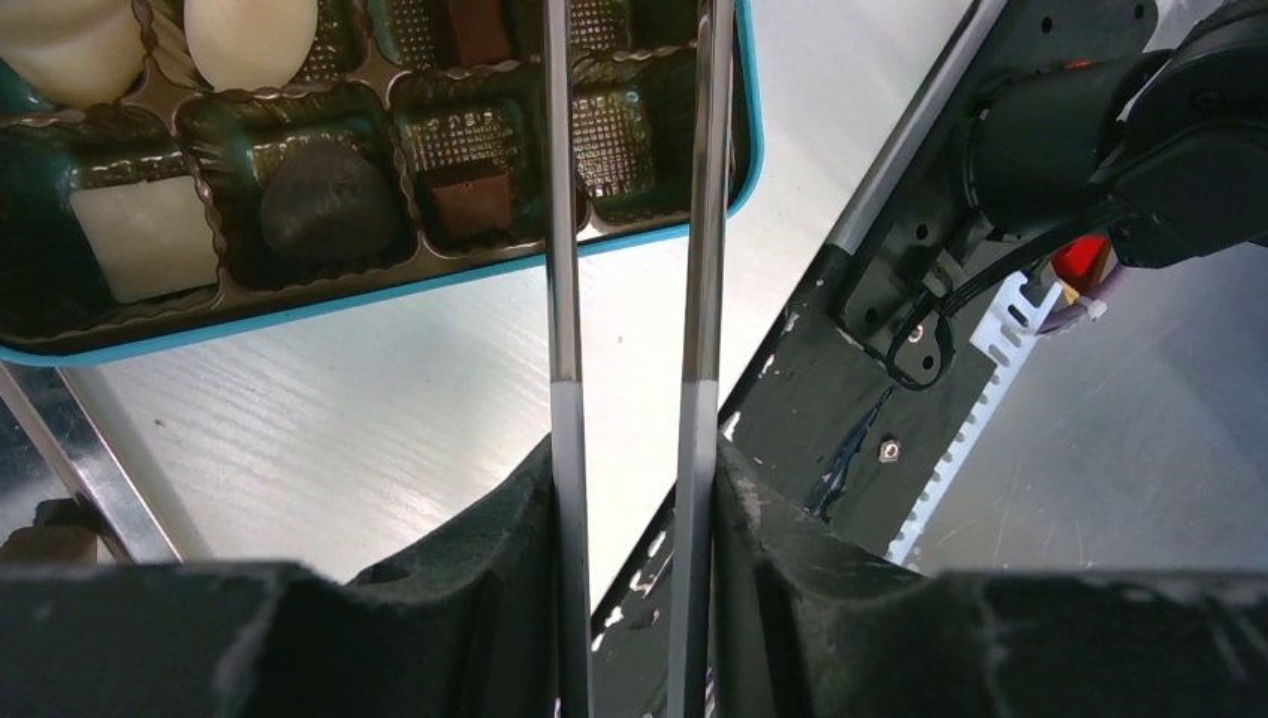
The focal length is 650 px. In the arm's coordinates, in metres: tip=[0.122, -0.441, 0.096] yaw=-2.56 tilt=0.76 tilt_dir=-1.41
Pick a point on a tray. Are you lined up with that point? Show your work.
Tray: at (380, 96)
Where the gripper would land, going straight down: (549, 370)
Offset right in the picture ≈ -0.049 m
Offset up in the picture ≈ 0.081 m
Picture right, in the arm's axes = (cos(yaw), sin(yaw)) = (cos(-2.56), sin(-2.56)) = (-0.836, -0.549)
Picture up, in the arm's axes = (-sin(yaw), cos(yaw)) = (0.549, -0.836)
Move = offset right × picture right + offset up × picture up = -0.049 × (-0.836, -0.549) + 0.081 × (0.549, -0.836) = (0.085, -0.041) m
Target = tip + move = (0.122, -0.441) + (0.085, -0.041) = (0.207, -0.482) m
Length of the move = √(0.085² + (-0.041)²) = 0.094 m
Lined up (within 0.02 m)? 0.094 ≥ 0.02, so no
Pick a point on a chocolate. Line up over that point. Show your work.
Chocolate: at (328, 208)
Where the gripper would land, going straight down: (549, 370)
Offset right in the picture ≈ -0.064 m
Offset up in the picture ≈ 0.054 m
Picture right, in the arm's axes = (cos(yaw), sin(yaw)) = (cos(-2.56), sin(-2.56)) = (-0.836, -0.549)
Picture up, in the arm's axes = (-sin(yaw), cos(yaw)) = (0.549, -0.836)
Move = offset right × picture right + offset up × picture up = -0.064 × (-0.836, -0.549) + 0.054 × (0.549, -0.836) = (0.083, -0.010) m
Target = tip + move = (0.122, -0.441) + (0.083, -0.010) = (0.205, -0.451) m
Length of the move = √(0.083² + (-0.010)²) = 0.084 m
Lined up before the move (within 0.02 m)? 0.084 ≥ 0.02, so no
